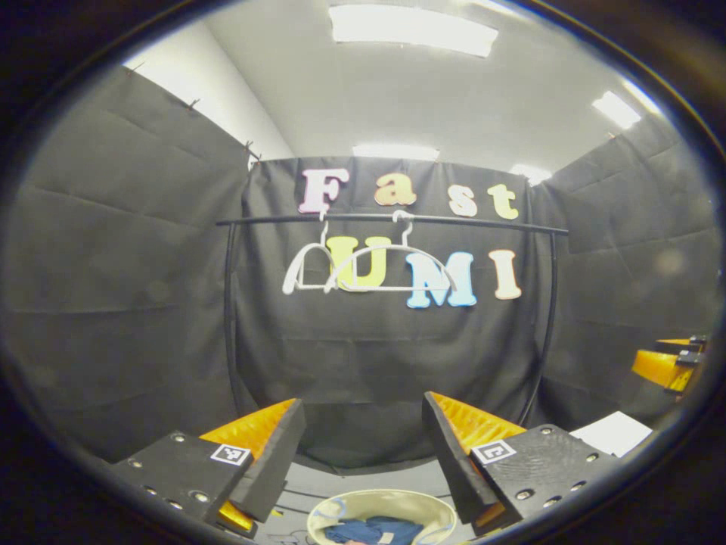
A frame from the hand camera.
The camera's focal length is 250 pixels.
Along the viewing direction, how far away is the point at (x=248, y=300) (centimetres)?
111.0 cm
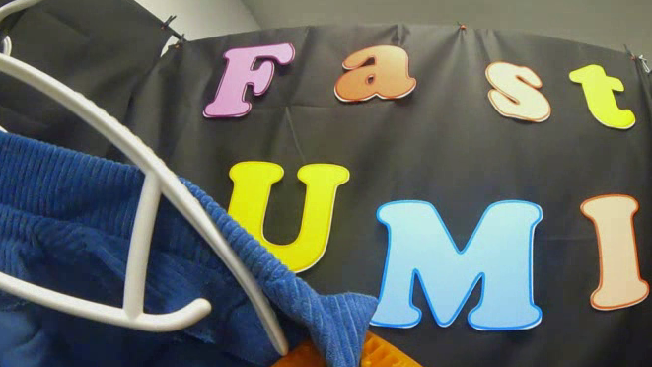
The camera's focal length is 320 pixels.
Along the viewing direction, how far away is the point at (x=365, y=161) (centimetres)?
72.5 cm
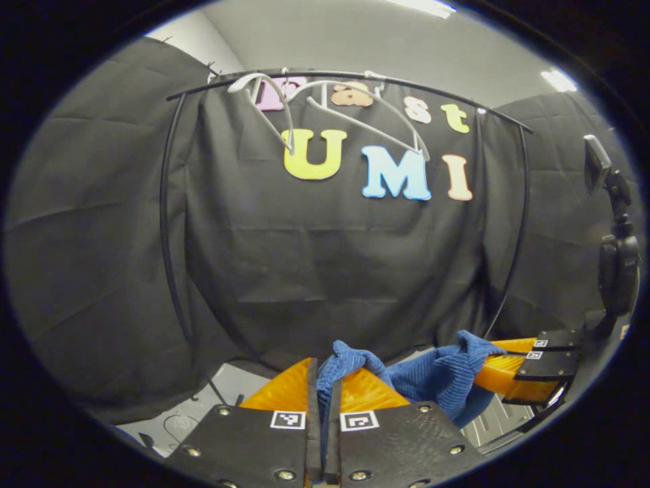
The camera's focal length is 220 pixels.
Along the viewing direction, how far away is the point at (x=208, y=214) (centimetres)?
50.2 cm
